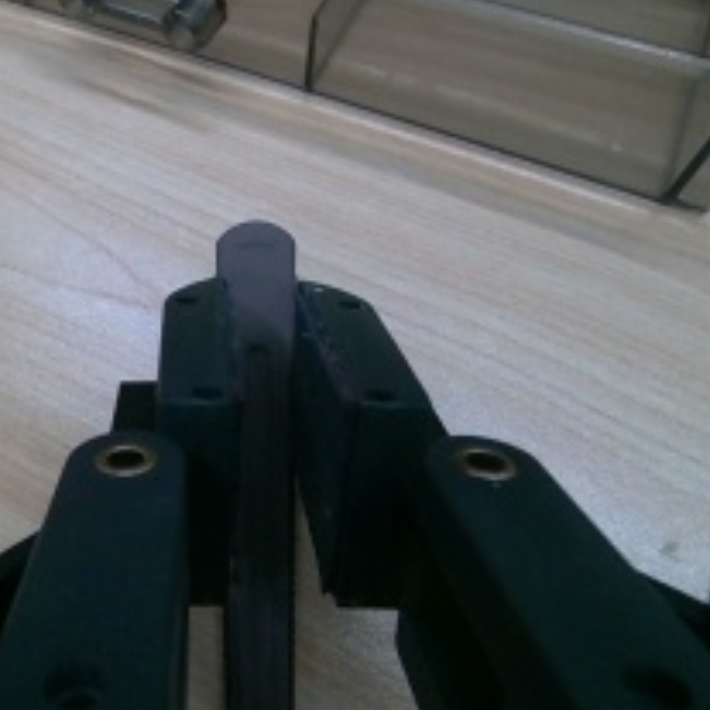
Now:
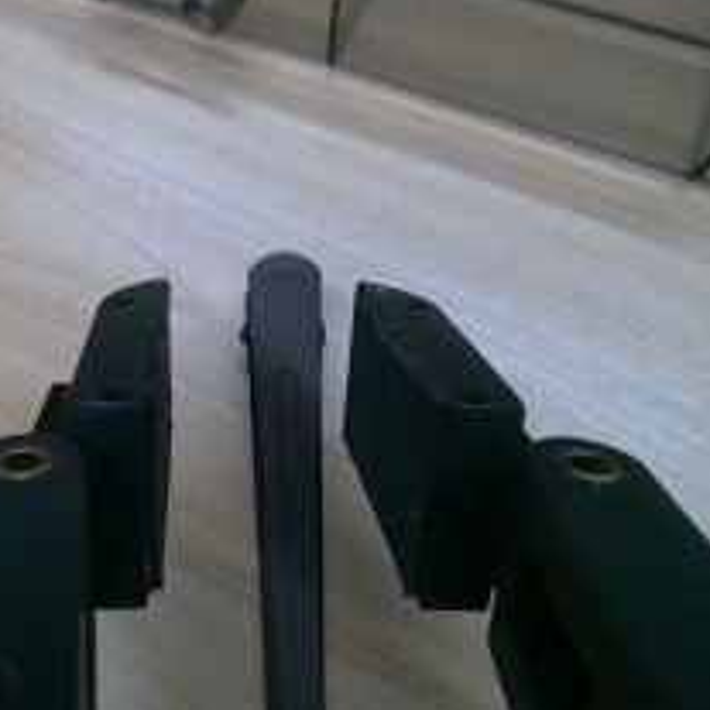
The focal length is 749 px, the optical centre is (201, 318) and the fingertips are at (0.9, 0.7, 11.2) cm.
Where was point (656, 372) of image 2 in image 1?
[640, 380]
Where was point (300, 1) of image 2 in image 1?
[277, 36]
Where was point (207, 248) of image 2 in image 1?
[178, 252]
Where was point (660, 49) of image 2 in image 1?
[634, 52]
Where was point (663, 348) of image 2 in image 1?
[647, 358]
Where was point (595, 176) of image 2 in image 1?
[570, 198]
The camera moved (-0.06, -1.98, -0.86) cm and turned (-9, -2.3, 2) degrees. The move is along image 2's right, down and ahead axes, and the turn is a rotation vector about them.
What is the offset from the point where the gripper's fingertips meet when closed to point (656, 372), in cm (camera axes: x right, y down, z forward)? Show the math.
In image 1: (640, 380)
Lens distortion: small
Without the rotation = (640, 380) rotated by (9, 2.3, -2) degrees = (682, 246)
Disparity in y = 246 - 372 = -126 px
Pixels from centre = 246 - 318 = -72 px
Depth = (focal length × move down - pixels from centre × move ahead) / disparity = (749 × (-1.98) - (-72) × (-0.86)) / (-126) = (-1483.02 - 61.92) / (-126) = -1544.94 / (-126) = 12.3 cm
Right of the camera = (x - centre x) × depth / focal length = (656 - 201) × 12.3 / 749 = 7.5 cm
Down from the camera = (y - centre y) × depth / focal length = (372 - 318) × 12.3 / 749 = 0.9 cm
From the fingertips = (right, down, depth) - fingertips = (7.5, 0.9, 12.3) - (0.9, 0.7, 11.2) = (6.6, 0.2, 1.1) cm
Between the fingers? no
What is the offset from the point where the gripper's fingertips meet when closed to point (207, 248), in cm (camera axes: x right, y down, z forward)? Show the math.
In image 1: (178, 252)
Lens distortion: small
Without the rotation = (178, 252) rotated by (9, 2.3, -2) degrees = (203, 131)
Disparity in y = 131 - 248 = -117 px
Pixels from centre = 131 - 318 = -187 px
Depth = (focal length × move down - pixels from centre × move ahead) / disparity = (749 × (-1.98) - (-187) × (-0.86)) / (-117) = (-1483.02 - 160.82) / (-117) = -1643.84 / (-117) = 14.0 cm
Right of the camera = (x - centre x) × depth / focal length = (207 - 201) × 14.0 / 749 = 0.1 cm
Down from the camera = (y - centre y) × depth / focal length = (248 - 318) × 14.0 / 749 = -1.3 cm
From the fingertips = (right, down, depth) - fingertips = (0.1, -1.3, 14.0) - (0.9, 0.7, 11.2) = (-0.8, -2.0, 2.8) cm
Between the fingers? no
